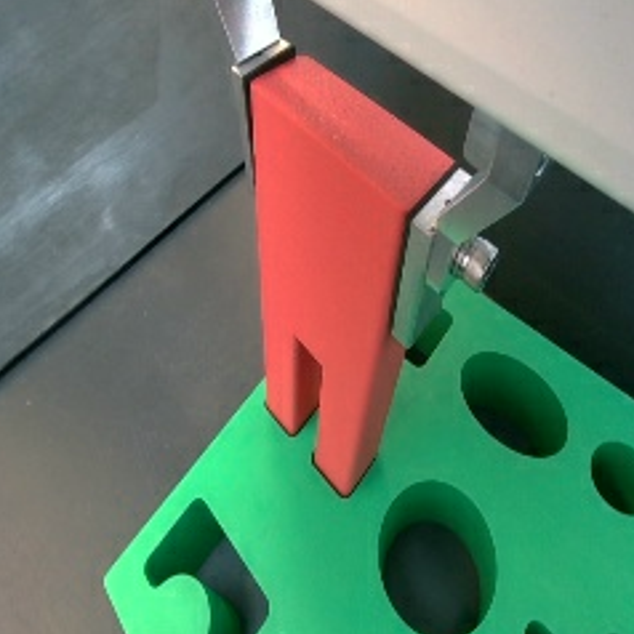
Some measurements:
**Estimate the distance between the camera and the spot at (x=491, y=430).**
25.3 centimetres

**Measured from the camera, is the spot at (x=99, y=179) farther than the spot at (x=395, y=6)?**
Yes

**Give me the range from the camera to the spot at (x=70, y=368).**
34.4 centimetres

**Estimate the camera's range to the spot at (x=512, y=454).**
20.0 centimetres

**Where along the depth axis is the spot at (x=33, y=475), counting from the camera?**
30.4 centimetres

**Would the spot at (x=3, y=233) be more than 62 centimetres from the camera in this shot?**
No

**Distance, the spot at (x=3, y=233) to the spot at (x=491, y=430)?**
40.1 centimetres

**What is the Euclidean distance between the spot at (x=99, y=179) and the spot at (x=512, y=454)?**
37.1 centimetres

